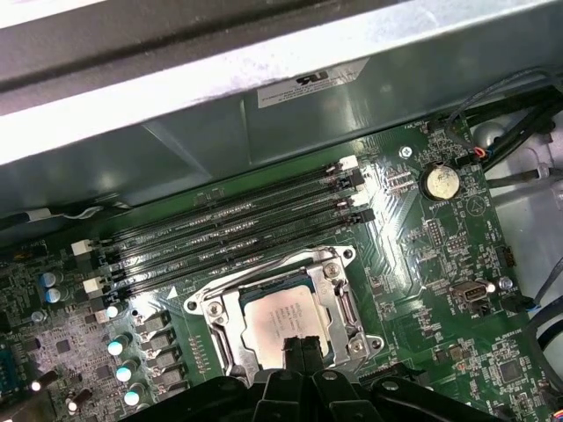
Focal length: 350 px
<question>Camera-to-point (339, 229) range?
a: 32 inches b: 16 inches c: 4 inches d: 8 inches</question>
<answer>d</answer>
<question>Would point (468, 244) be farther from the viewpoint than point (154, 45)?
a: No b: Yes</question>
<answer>b</answer>
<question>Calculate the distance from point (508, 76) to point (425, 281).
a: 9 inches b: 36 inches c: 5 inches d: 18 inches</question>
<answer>c</answer>
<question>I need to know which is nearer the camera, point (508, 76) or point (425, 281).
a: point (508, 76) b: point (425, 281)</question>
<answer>a</answer>
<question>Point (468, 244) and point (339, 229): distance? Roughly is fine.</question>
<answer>3 inches</answer>
